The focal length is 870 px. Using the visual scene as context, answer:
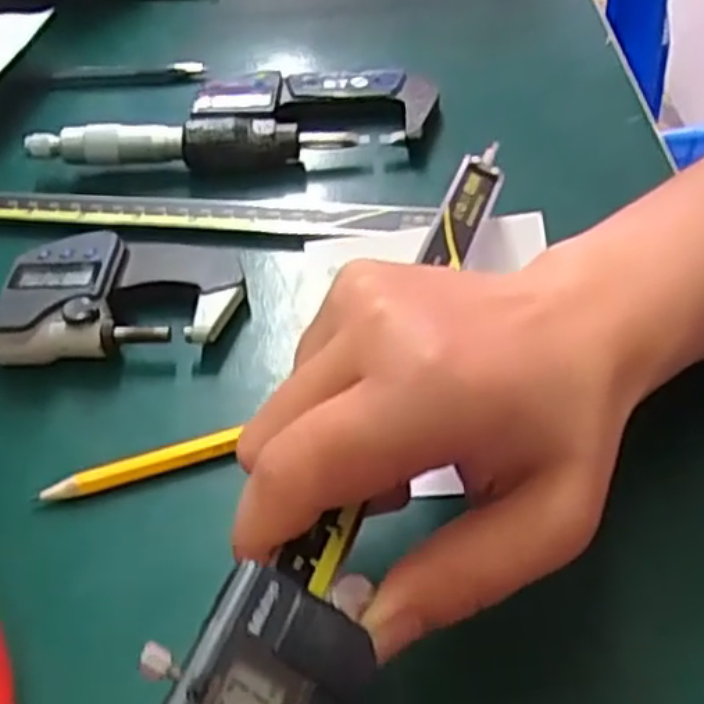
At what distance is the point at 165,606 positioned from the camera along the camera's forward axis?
0.870ft

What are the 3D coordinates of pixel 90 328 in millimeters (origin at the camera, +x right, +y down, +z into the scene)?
(-96, -9, 312)

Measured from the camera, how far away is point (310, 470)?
18.6cm

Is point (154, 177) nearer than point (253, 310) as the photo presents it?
No

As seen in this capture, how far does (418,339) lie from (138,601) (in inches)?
5.40

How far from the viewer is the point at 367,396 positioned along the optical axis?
0.619 feet

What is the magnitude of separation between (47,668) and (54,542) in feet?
0.138

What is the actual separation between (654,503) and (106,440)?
0.185m

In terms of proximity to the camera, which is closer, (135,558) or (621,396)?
(621,396)

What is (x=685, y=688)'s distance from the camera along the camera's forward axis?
0.837 feet

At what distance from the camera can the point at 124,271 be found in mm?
338

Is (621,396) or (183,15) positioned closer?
(621,396)

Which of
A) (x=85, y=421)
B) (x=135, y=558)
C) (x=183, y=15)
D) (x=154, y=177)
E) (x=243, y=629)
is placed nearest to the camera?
(x=243, y=629)

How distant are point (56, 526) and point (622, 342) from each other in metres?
0.186

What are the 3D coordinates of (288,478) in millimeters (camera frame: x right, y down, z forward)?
(-14, 27, 186)

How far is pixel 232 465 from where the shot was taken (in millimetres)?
293

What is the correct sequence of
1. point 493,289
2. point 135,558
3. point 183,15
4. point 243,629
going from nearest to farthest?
point 243,629, point 493,289, point 135,558, point 183,15

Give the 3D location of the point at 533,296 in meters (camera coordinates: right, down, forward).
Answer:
(0.047, -0.014, 0.229)

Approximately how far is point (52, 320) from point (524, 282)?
0.569 feet

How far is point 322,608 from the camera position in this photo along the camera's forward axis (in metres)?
0.185

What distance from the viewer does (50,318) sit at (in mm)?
310

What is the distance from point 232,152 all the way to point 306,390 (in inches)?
8.15

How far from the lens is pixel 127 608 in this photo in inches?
10.41
